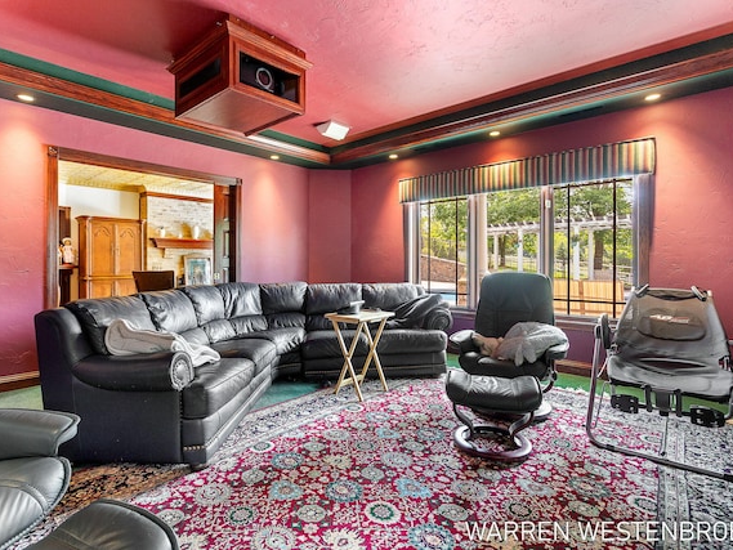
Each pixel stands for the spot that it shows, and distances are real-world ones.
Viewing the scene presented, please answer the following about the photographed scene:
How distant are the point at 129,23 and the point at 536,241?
4229 mm

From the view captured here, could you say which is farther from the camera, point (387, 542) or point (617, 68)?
point (617, 68)

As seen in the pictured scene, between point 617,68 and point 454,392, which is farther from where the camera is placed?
point 617,68

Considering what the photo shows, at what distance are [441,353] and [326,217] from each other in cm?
301

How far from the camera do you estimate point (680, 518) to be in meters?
1.78

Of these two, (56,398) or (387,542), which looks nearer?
(387,542)

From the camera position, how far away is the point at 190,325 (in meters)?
3.35

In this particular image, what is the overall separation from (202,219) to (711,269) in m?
8.70

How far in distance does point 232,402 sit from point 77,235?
6975mm

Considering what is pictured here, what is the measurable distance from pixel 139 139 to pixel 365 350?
3.34m

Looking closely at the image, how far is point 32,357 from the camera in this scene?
3605mm

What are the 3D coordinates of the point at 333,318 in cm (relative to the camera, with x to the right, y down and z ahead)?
(-31, 40, 354)

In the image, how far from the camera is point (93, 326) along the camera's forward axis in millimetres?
2384

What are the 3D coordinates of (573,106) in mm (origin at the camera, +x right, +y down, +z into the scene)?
(1890, -1541, 3563)

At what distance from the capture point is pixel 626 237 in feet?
12.8

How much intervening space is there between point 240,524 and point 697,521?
6.71ft

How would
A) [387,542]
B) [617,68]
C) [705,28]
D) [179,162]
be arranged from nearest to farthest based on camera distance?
[387,542] < [705,28] < [617,68] < [179,162]

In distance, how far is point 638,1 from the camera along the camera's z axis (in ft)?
7.99

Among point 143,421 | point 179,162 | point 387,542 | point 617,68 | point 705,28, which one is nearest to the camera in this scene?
point 387,542

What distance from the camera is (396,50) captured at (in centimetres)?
296

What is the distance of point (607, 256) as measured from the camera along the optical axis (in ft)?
13.2

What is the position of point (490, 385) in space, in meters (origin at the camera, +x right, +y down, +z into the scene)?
(0.78, 0.70, 2.46)

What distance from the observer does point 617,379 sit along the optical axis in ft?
8.16
